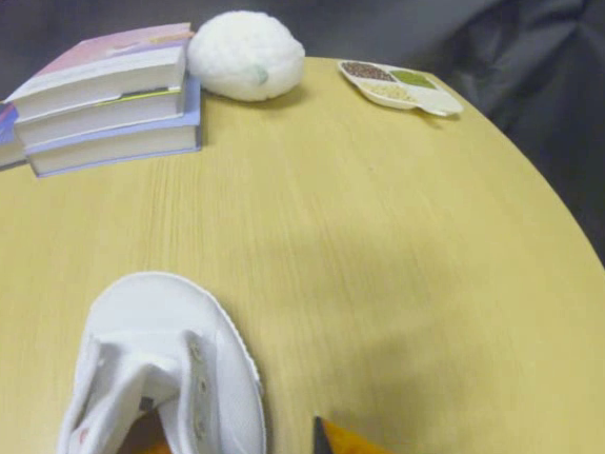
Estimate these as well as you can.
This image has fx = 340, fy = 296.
1. Depth of the small tray at (401, 85) from the viewer in metres? Leave out the unit.
0.457
2. How far away does pixel (360, 394) sit from the point where this was shot in metres? Leave out the unit.
0.168
3. In terms of depth, which comes first from the camera: pixel (506, 189) or the wooden table at (414, 304)?
wooden table at (414, 304)
4. How far is pixel (73, 366) from where the picture was taken in metres? Leave out the unit.
0.152
